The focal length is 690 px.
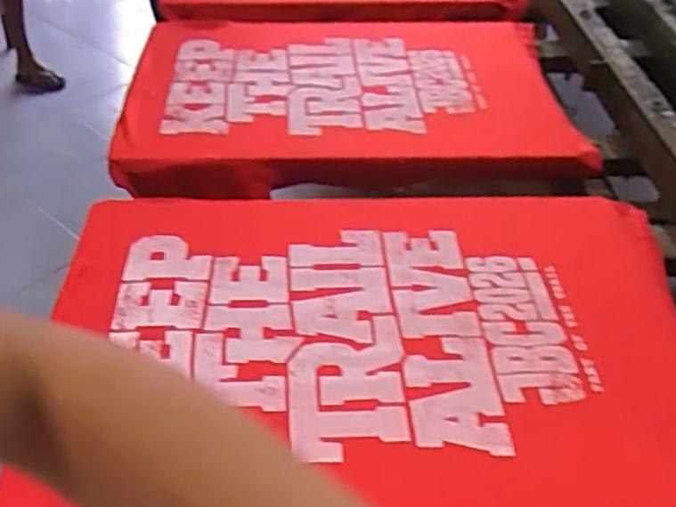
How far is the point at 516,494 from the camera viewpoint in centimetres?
53.9

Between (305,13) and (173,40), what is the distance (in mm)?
242

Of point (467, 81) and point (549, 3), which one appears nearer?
point (467, 81)

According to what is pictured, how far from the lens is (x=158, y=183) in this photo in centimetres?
85.2

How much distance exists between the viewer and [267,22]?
1181 mm

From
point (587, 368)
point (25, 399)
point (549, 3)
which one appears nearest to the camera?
point (25, 399)

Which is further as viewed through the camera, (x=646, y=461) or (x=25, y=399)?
(x=646, y=461)

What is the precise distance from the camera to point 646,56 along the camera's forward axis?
1.15 m

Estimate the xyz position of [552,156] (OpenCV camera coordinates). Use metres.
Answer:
(0.273, -0.123, 0.897)

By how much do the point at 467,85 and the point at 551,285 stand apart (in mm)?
417

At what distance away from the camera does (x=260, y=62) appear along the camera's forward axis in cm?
105.0

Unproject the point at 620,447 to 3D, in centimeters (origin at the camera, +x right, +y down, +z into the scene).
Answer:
(23.2, 16.1, 57.3)

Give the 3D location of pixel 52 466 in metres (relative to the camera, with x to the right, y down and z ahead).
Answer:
(-0.128, 0.095, 0.300)

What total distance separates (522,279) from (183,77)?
57.8 centimetres

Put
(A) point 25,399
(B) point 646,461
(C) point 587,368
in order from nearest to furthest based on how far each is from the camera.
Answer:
(A) point 25,399 → (B) point 646,461 → (C) point 587,368

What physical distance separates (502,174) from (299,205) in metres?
0.29

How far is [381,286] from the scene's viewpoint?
0.70 m

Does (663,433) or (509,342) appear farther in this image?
(509,342)

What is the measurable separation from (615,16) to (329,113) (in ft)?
2.24

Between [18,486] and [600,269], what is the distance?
593mm

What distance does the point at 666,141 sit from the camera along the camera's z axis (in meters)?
0.84

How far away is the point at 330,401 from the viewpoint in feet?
1.94

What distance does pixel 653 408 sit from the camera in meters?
0.60
